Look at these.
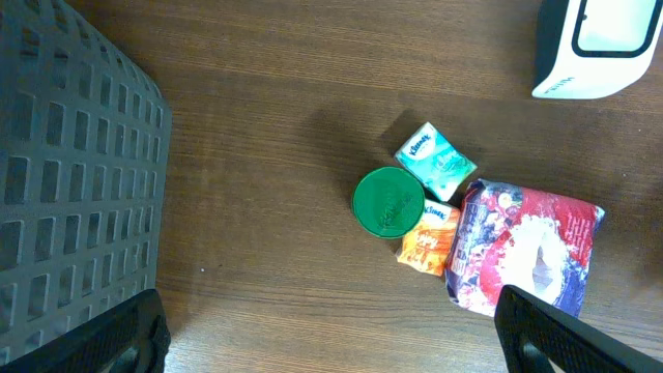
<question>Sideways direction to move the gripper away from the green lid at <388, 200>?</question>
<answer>left</answer>
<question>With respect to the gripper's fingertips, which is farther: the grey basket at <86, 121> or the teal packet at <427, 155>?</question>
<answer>the teal packet</answer>
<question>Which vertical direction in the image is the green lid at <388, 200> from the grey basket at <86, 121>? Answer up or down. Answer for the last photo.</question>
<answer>down</answer>
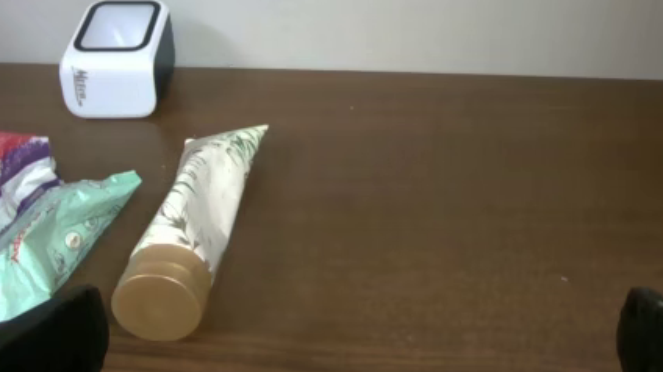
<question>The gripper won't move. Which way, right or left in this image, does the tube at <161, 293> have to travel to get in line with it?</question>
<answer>right</answer>
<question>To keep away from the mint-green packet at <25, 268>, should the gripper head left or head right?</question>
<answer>right</answer>
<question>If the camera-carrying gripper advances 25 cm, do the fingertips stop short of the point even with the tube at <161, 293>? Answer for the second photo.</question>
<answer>no</answer>
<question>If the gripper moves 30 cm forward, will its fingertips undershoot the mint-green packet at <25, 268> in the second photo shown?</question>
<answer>no</answer>
